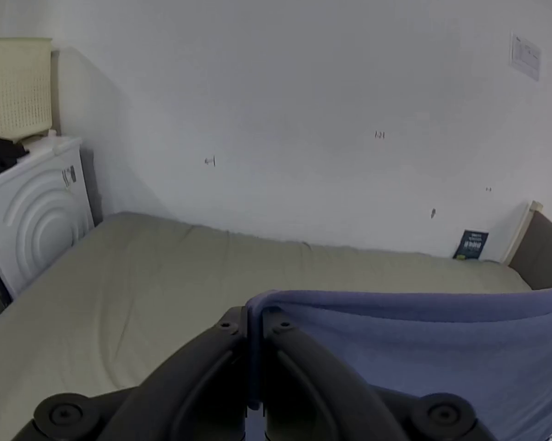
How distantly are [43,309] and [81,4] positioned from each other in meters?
1.268

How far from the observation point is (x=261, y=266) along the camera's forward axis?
90.1cm

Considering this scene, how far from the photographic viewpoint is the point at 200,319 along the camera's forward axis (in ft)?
2.185

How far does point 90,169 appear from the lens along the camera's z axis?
3.557 feet

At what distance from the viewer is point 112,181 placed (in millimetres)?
1100

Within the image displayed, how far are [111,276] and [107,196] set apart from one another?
2.031 feet

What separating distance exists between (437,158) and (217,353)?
1.107 m

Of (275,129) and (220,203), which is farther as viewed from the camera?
(220,203)

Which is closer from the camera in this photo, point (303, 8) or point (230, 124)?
point (303, 8)

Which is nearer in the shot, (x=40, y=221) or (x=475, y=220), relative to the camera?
(x=40, y=221)

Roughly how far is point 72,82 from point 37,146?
0.380 metres

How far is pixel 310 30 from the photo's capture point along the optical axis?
0.739 metres

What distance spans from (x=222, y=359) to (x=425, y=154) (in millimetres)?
1075

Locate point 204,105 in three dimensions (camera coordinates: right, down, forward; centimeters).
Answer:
(-26.9, -43.4, 90.2)

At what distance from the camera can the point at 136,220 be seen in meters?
1.021

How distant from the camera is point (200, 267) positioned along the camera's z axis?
851mm

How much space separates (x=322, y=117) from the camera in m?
0.890

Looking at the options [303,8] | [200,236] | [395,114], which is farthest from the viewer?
[200,236]

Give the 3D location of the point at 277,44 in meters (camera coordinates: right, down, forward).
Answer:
(0.018, -0.609, 0.775)

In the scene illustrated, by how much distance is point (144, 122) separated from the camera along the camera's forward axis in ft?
3.111

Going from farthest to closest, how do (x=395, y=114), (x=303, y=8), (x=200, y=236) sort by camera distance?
(x=200, y=236) → (x=395, y=114) → (x=303, y=8)

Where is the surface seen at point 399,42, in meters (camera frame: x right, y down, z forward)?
(0.460, -0.618, 0.723)

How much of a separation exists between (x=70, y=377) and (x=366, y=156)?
1152mm
